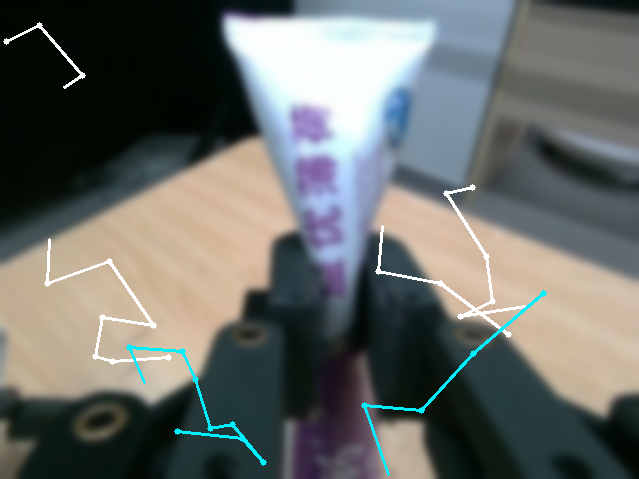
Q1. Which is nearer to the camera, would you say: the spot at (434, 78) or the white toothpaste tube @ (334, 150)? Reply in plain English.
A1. The white toothpaste tube @ (334, 150) sits closer.

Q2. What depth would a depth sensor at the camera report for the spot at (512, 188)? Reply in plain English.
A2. Its depth is about 1.54 m.

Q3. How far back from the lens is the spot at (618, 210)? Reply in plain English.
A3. Estimated at 1.45 m.

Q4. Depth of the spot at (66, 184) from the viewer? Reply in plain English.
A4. It's 1.38 m away.

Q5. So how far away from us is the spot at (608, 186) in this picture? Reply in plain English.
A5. 1.57 m.

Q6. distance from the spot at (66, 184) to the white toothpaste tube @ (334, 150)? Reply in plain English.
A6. Estimated: 1.55 m.

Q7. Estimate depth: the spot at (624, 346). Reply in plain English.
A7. I'd estimate 0.30 m.

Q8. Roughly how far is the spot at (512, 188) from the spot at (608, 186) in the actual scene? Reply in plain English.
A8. About 0.34 m, straight-line.

